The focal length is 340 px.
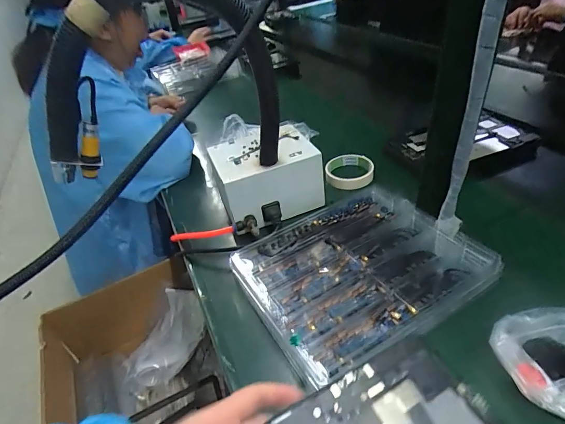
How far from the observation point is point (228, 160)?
549 millimetres

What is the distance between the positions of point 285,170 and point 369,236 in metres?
0.155

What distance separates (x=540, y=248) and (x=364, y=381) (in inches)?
14.37

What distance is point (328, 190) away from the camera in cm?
65.4

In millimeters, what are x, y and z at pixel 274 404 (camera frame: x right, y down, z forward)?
(-6, 147, 262)

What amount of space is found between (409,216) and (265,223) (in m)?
0.223

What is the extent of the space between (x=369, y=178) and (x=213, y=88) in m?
0.743

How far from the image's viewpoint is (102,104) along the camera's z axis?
2.167 feet

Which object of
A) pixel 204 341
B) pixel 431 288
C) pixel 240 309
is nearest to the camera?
pixel 431 288

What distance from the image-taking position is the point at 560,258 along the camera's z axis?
1.483 feet

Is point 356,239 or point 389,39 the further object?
point 389,39

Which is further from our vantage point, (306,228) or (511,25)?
(511,25)

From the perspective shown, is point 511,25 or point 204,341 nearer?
point 204,341

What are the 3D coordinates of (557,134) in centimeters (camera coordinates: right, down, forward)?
(65.6, -18.6, 82.1)

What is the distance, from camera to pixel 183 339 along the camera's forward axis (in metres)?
0.789

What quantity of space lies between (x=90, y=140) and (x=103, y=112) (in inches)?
11.71

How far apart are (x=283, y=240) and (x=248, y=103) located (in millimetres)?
731

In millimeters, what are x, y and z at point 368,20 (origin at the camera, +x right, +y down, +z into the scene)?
(378, -844, 1512)

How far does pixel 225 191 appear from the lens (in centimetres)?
51.1

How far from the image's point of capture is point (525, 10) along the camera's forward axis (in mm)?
1201

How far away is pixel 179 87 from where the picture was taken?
1.135m

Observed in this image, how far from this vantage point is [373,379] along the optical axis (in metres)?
0.265

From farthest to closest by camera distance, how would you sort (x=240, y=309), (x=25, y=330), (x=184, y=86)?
(x=25, y=330) → (x=184, y=86) → (x=240, y=309)
